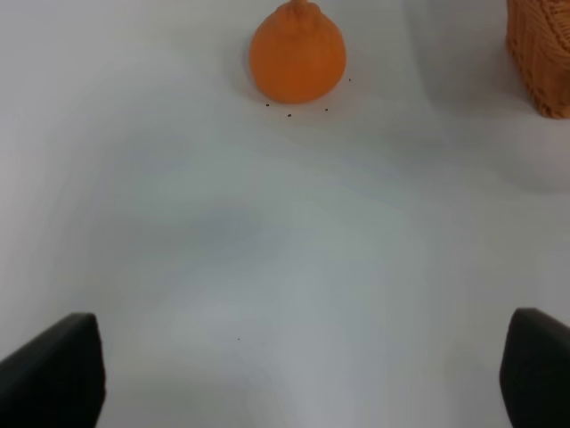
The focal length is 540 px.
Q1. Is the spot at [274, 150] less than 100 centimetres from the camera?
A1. yes

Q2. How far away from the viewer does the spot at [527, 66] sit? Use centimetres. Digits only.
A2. 44.9

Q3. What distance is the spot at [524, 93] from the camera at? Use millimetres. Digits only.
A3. 474

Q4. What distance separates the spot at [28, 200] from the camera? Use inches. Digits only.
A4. 17.4

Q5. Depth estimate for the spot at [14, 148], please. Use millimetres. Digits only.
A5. 473

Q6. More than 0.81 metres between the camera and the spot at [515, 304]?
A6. no

